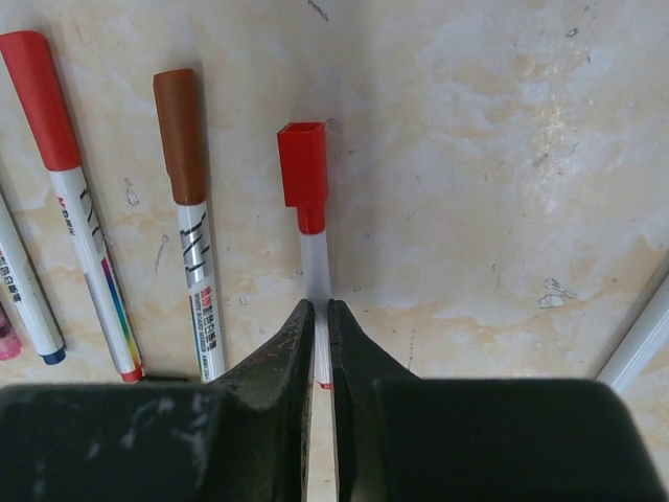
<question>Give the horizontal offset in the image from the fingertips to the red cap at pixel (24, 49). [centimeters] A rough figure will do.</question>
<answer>9 cm left</answer>
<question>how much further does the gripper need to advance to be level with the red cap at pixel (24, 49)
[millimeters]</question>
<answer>43 mm</answer>
